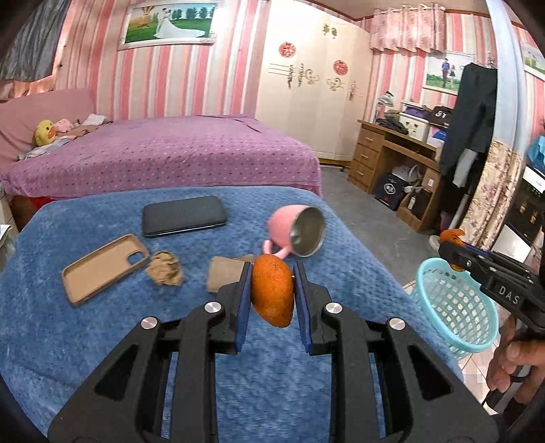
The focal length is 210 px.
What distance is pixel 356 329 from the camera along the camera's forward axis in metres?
0.064

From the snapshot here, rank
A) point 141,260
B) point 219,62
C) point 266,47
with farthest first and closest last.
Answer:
point 219,62 > point 266,47 > point 141,260

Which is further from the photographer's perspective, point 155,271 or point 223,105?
point 223,105

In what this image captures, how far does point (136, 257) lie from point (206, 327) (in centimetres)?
26.6

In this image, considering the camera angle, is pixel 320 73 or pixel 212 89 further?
pixel 212 89

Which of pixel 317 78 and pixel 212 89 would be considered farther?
pixel 212 89

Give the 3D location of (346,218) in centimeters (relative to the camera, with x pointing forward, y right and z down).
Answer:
(152.3, 55.7, 0.9)

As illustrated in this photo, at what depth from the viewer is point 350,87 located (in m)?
2.250

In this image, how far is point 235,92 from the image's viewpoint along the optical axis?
2.425 meters

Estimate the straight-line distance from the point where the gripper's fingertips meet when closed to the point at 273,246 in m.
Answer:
0.205

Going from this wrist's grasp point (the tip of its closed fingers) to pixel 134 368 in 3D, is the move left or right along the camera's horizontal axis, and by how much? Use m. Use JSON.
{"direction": "left", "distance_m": 0.042}

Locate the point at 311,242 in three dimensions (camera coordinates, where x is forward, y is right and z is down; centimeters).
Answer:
(33.8, 6.4, 4.2)

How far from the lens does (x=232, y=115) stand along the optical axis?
7.878ft

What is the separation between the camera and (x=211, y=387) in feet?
0.147

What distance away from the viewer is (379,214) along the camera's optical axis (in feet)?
5.469

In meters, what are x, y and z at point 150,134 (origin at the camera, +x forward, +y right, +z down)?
(1.095, -0.765, -0.520)

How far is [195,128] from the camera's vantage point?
130.2 centimetres

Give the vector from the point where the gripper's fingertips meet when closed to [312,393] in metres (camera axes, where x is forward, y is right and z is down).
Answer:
(0.018, 0.039, 0.136)

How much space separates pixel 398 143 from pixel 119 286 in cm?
221.0

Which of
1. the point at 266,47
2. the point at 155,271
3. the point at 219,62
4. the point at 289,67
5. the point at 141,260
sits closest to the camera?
the point at 155,271

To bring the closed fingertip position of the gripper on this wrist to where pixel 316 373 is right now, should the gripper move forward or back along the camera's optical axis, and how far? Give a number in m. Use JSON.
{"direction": "forward", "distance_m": 0.036}

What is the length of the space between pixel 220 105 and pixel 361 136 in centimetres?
181.0

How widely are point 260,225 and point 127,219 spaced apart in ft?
0.824

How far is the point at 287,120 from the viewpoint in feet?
7.473

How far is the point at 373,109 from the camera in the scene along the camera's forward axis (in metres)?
2.355

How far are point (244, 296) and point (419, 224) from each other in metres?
1.880

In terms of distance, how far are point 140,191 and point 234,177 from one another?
62.2 cm
